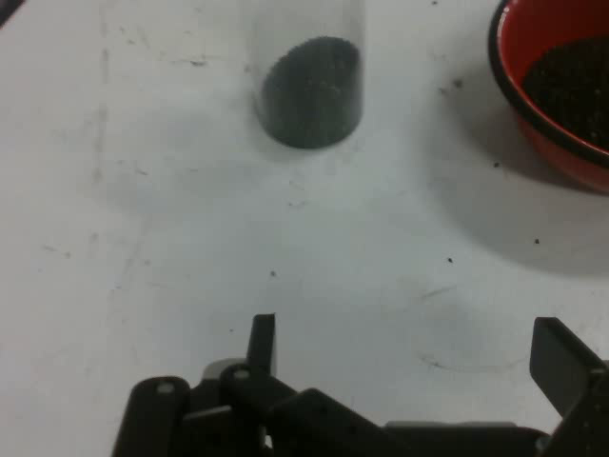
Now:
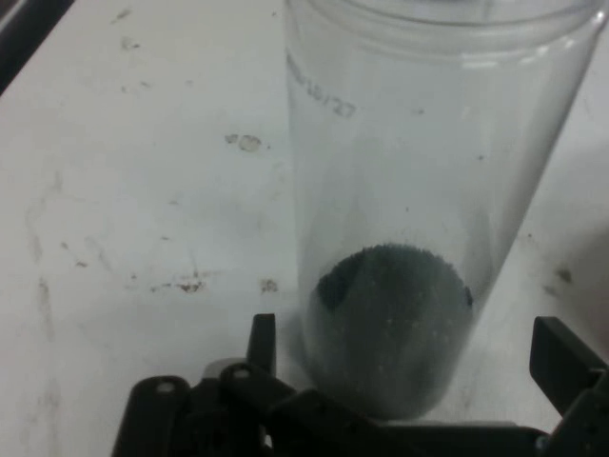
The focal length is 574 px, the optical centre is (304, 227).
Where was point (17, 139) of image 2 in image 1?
out of view
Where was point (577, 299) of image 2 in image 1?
[459, 99]
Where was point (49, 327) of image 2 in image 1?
[106, 75]
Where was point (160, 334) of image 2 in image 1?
[173, 88]
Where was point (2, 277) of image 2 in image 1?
[80, 43]
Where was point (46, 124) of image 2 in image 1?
out of view
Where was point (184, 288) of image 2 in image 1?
[194, 63]
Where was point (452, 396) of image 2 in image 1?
[349, 143]
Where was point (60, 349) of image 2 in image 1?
[110, 88]
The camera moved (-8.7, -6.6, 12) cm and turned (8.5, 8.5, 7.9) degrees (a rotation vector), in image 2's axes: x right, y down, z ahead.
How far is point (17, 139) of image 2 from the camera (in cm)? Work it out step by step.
Match in image 1: out of view, so can't triangulate
Depth by eye ≈ 33.0 cm
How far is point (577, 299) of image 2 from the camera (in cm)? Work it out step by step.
Match in image 1: (459, 99)
Lens distortion: small
With the camera's turn undone = (459, 99) rotated by (-8.5, -8.5, -7.9) degrees = (356, 175)
Parallax in x = 356 − 577 = -221 px
Pixels from centre = 356 − 304 = 52 px
Depth = (focal length × move right − pixels from centre × move ahead) / parallax = (574 × (-8.7) − 52 × 12) / (-221) = (-4993.8 − 624) / (-221) = -5617.8 / (-221) = 25.4 cm
